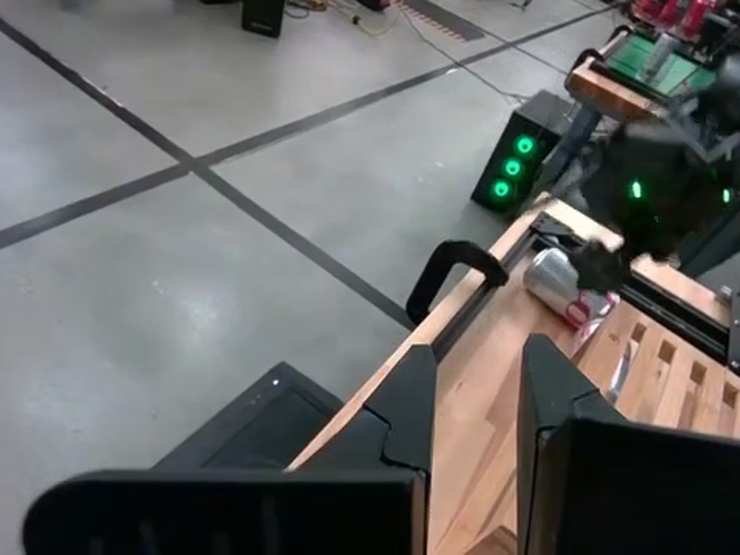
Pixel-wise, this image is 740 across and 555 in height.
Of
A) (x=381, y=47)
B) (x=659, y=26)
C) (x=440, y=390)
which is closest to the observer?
(x=440, y=390)

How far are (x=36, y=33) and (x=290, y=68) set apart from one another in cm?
122.0

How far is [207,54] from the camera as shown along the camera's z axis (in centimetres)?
272.3

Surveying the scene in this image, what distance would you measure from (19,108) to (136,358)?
1.290 m

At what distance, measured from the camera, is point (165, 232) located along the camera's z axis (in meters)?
1.738

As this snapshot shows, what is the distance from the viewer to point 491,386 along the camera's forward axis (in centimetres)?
53.2

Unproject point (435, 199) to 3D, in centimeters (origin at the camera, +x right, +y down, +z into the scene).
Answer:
(30.9, -36.5, 234.1)

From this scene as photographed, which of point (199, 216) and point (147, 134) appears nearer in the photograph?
point (199, 216)

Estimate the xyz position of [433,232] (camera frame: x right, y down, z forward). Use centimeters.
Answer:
(27.8, -19.7, 216.1)

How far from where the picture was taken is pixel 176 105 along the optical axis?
7.553 feet

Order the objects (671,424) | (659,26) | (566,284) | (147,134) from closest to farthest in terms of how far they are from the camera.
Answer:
(671,424)
(566,284)
(659,26)
(147,134)

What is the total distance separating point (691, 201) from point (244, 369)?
125.1 cm

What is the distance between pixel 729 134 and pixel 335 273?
58.98 inches

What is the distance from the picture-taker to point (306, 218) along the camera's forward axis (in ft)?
6.555

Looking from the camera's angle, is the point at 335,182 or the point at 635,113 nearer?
the point at 635,113

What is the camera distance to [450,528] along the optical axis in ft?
1.341

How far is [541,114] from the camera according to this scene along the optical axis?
2100 millimetres

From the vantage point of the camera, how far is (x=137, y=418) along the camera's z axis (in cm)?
126.7

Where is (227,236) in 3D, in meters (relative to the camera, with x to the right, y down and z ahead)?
(-0.509, -0.146, 1.808)

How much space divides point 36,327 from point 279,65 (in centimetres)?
206.4

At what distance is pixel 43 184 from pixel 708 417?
1.988m

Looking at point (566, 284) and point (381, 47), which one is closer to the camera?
point (566, 284)

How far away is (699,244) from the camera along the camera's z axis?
1595 mm
